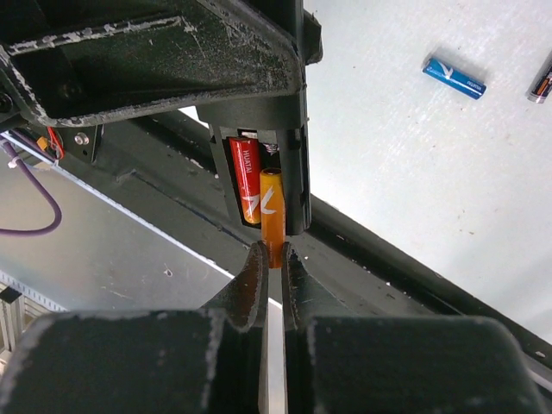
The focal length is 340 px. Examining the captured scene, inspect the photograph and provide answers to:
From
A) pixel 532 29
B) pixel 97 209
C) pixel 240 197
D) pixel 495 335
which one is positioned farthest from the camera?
pixel 97 209

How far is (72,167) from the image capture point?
40.2 centimetres

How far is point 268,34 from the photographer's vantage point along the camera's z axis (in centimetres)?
8.4

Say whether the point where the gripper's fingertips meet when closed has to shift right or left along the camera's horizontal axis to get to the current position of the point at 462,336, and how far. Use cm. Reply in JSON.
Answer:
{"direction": "right", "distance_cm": 1.9}

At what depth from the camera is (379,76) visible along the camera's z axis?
250 millimetres

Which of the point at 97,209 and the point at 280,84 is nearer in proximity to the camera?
the point at 280,84

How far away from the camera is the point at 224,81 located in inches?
3.72

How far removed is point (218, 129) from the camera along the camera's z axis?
12.2cm

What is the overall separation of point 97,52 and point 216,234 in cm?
30.2

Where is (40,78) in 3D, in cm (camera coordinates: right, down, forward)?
(-7.0, -3.8, 9.7)

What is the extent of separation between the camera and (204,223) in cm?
38.6

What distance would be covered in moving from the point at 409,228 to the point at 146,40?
28.1cm

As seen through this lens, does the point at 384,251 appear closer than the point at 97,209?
Yes

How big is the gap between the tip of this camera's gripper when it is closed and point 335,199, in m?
0.183

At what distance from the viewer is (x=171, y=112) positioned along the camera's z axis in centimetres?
32.8

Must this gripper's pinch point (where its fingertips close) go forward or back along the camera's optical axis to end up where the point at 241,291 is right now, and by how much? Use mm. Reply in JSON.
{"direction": "back", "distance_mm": 60}

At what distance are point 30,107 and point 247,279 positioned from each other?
0.273 ft

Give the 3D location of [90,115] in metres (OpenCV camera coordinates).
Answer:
(-0.058, -0.029, 0.103)

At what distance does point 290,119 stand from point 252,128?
0.044 ft

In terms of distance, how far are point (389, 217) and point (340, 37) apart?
16.2 cm

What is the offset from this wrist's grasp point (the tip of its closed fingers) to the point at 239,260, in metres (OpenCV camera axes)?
(-0.047, 0.045, 0.254)

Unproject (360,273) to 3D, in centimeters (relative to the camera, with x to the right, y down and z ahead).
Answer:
(8.6, 6.8, 35.9)

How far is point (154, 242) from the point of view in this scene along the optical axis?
1.438 ft

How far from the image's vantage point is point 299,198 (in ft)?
0.439

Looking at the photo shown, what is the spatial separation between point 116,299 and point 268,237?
0.514m

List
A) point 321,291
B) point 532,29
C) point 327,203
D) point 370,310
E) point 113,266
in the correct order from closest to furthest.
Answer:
point 321,291 < point 532,29 < point 327,203 < point 370,310 < point 113,266

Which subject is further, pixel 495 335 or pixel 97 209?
pixel 97 209
